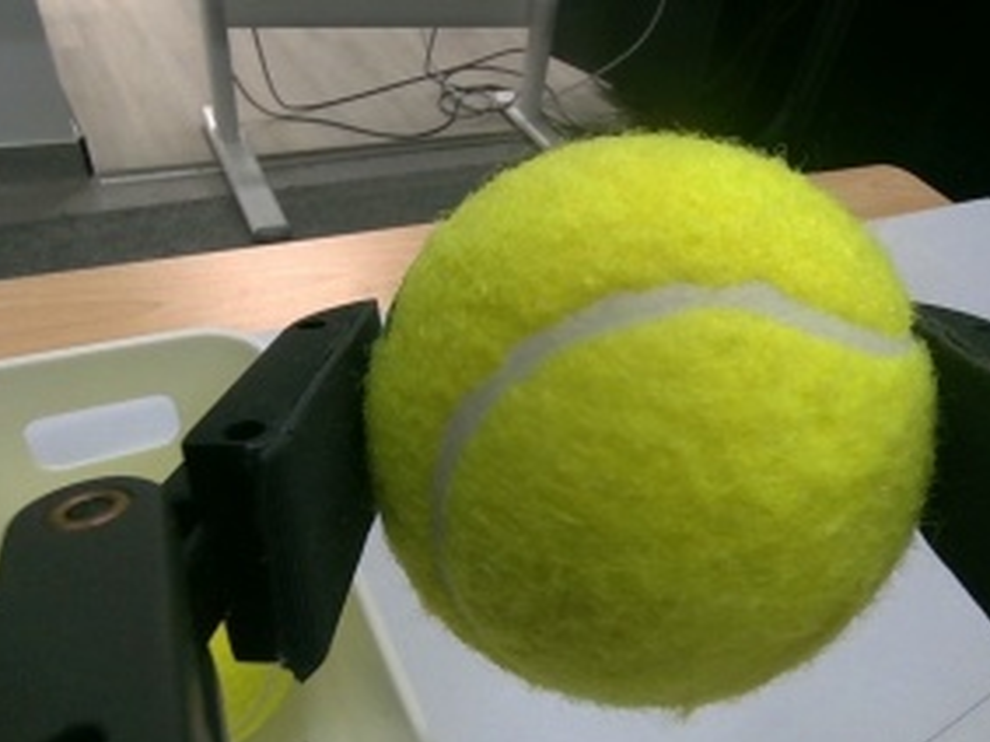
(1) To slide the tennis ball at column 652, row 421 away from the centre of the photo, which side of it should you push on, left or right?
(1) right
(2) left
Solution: (2) left
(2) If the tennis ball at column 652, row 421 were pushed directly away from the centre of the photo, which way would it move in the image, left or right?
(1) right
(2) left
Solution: (1) right
